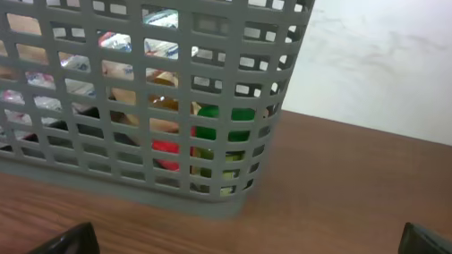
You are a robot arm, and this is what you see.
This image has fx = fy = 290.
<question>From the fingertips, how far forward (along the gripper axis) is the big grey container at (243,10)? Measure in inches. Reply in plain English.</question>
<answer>Close to 5.5 inches.</answer>
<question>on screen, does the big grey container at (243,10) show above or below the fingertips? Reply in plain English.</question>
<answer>The big grey container at (243,10) appears above the fingertips in the image.</answer>
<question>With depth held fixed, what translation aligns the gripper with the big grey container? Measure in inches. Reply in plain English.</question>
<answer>Shift 0.3 inches left and 2.5 inches up.</answer>
